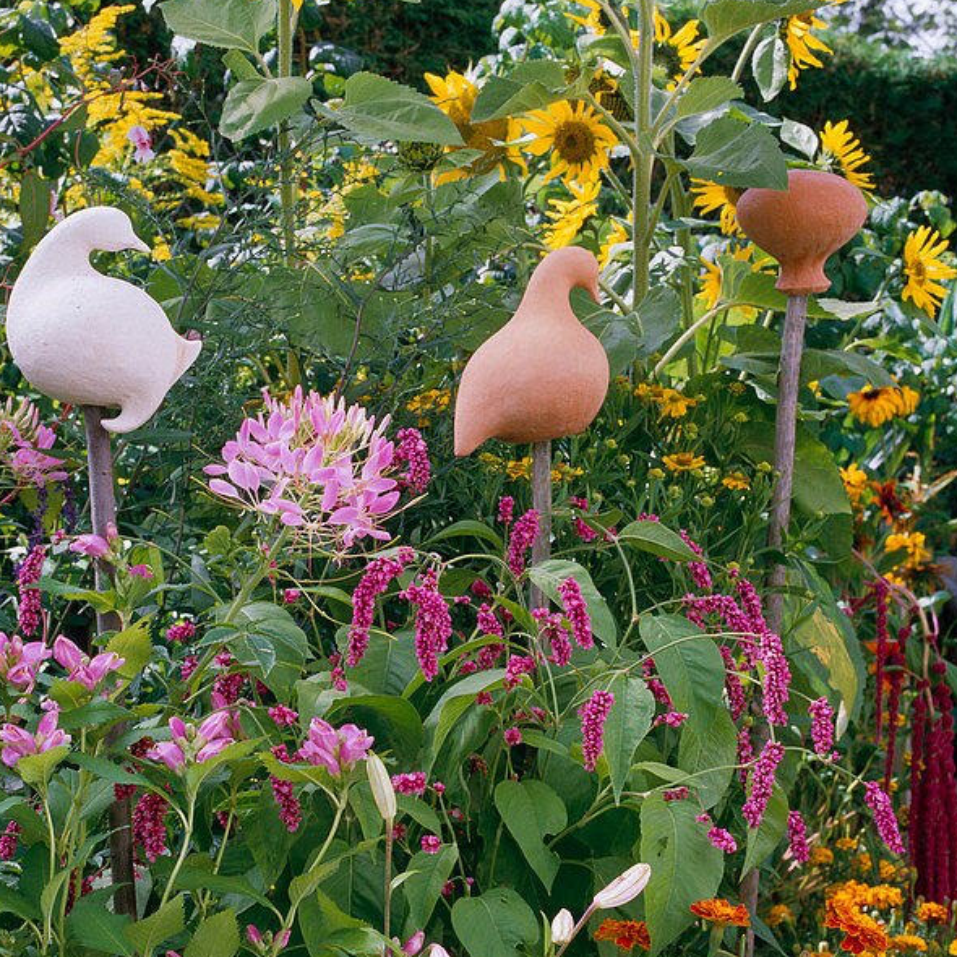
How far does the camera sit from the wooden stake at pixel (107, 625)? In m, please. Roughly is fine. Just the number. 1.8
